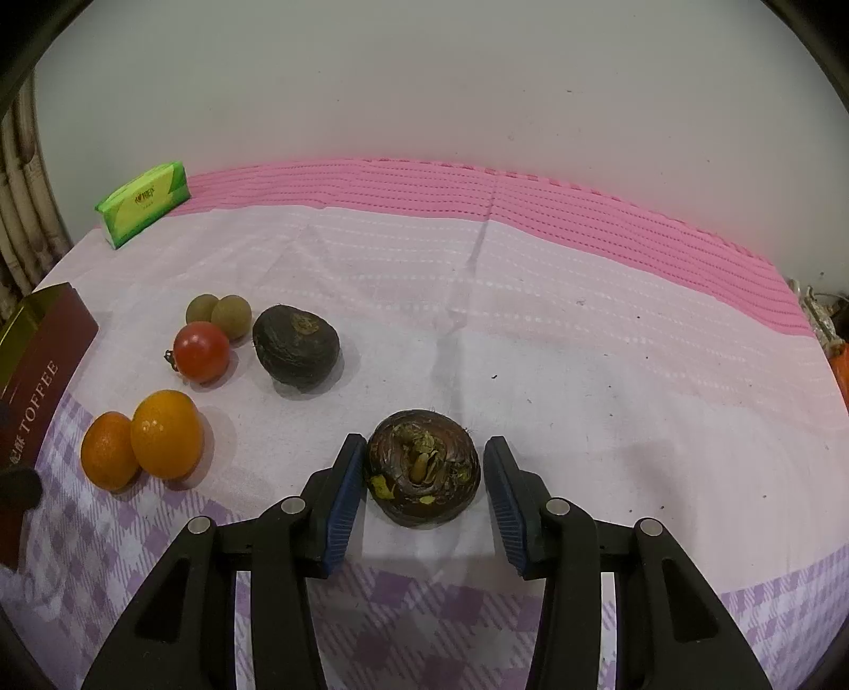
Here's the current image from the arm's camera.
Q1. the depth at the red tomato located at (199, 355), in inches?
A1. 5.1 in.

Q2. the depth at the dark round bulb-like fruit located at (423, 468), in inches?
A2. 3.9 in.

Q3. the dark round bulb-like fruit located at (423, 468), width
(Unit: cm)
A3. 3.8 cm.

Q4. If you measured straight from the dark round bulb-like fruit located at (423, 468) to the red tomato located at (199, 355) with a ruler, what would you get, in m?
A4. 0.117 m.

